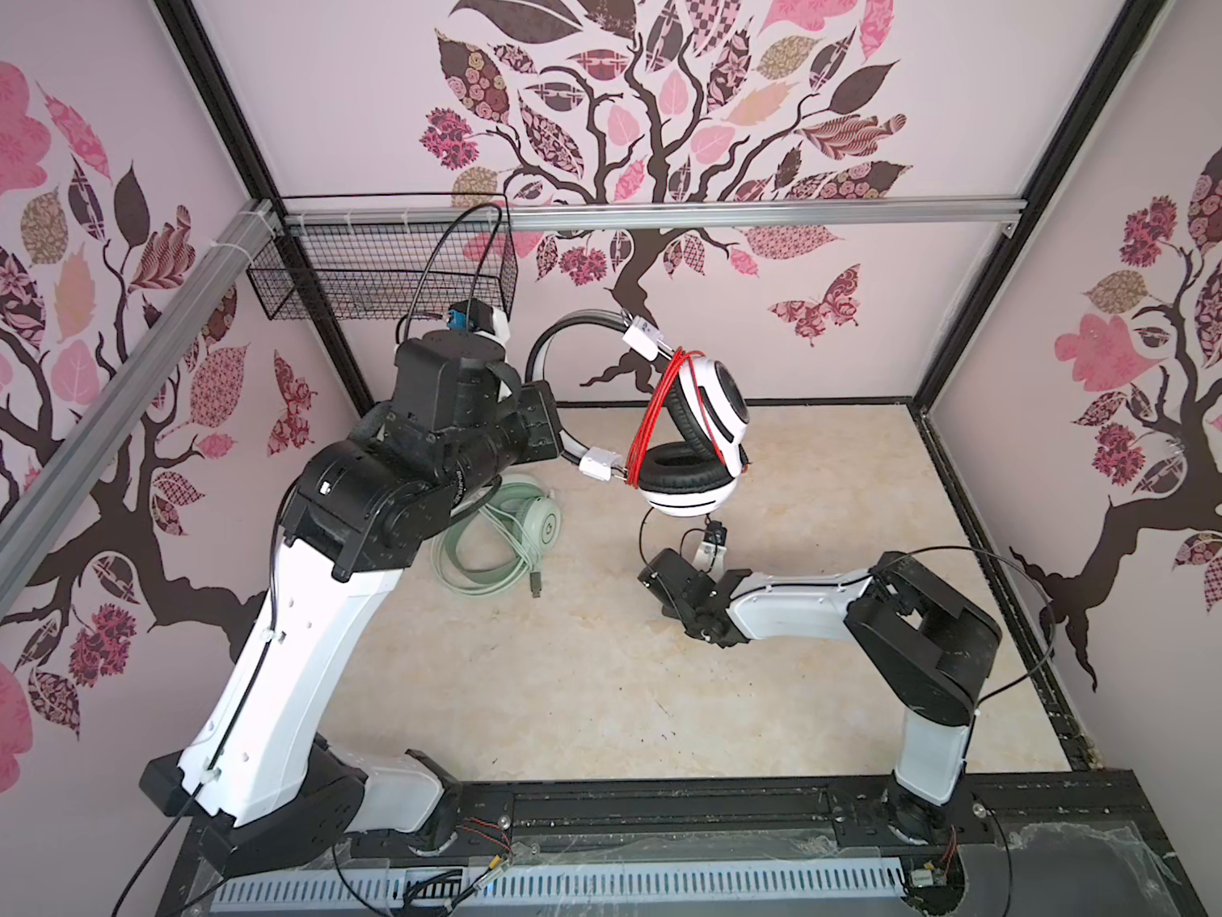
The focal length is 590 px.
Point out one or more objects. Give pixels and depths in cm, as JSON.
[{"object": "black base rail", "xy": [642, 826], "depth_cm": 76.4}, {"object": "white slotted cable duct", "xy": [884, 878], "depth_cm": 72.0}]
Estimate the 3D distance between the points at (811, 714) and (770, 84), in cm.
89.1
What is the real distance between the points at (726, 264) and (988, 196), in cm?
43.1
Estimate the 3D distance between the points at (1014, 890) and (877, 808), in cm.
16.5
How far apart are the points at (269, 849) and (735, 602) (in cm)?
46.2
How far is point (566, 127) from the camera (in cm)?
85.3
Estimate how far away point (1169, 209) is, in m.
0.72
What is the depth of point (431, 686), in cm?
87.3
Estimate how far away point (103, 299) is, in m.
0.64
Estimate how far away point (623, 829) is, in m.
0.76
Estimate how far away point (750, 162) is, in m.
0.90
